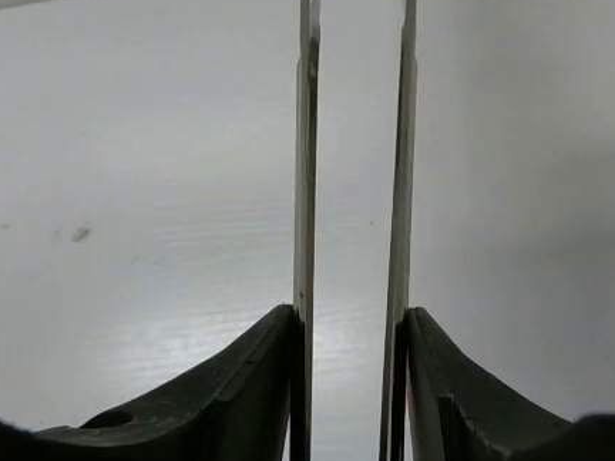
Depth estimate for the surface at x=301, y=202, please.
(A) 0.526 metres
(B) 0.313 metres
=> B
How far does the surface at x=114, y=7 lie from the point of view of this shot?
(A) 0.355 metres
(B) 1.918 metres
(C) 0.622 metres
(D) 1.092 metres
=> A
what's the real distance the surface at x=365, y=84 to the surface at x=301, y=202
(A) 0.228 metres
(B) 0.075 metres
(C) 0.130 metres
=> B
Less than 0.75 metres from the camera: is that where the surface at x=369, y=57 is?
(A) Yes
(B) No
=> A
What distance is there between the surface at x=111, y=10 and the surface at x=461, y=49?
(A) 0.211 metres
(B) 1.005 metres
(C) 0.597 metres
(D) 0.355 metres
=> A
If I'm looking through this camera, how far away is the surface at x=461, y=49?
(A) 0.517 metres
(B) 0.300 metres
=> B
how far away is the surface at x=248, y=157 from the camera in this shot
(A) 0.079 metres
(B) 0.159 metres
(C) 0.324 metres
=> C
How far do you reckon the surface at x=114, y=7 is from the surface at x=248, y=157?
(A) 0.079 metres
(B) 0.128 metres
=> B
